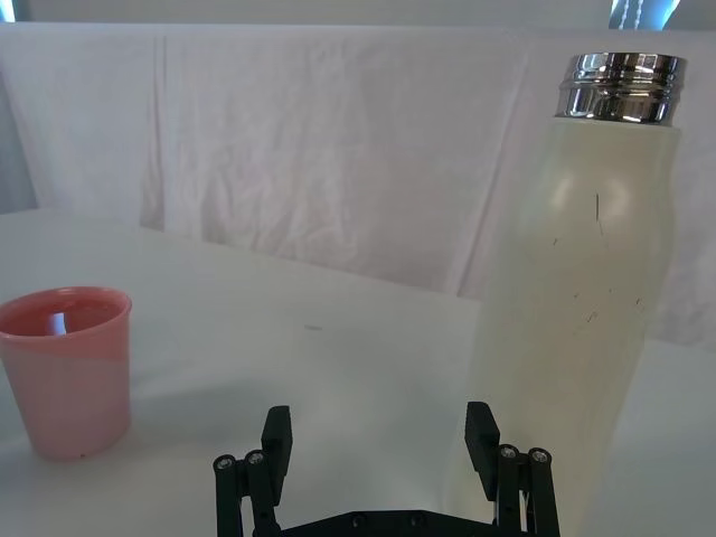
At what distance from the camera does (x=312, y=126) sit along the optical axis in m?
0.613

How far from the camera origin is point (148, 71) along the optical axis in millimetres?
696

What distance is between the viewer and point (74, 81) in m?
0.758

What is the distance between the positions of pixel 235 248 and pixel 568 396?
1.858ft

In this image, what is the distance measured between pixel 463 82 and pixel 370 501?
46.7 cm

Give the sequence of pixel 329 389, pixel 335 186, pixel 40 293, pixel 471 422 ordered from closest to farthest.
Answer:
pixel 471 422 → pixel 40 293 → pixel 329 389 → pixel 335 186

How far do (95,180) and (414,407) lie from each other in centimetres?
76.2

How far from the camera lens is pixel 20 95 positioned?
0.815m

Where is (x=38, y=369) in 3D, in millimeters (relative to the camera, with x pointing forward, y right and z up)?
(221, -163, -48)

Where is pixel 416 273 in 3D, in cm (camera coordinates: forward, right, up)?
(61.6, 7.6, 0.3)

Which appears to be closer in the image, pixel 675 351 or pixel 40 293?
pixel 40 293

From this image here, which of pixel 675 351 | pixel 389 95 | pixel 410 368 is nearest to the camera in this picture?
pixel 410 368

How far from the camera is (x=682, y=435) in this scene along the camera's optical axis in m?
0.314

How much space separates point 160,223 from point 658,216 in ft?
2.539

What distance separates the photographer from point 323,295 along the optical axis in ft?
1.674

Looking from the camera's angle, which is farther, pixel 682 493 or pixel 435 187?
pixel 435 187

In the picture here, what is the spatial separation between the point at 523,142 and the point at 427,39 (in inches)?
6.65

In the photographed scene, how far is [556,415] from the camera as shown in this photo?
172mm

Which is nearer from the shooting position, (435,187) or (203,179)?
(435,187)

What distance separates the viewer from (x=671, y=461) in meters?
0.287

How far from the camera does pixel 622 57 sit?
0.480 ft

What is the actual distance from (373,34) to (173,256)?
1.286 feet

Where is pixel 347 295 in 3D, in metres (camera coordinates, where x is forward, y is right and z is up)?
(0.516, -0.017, -0.024)
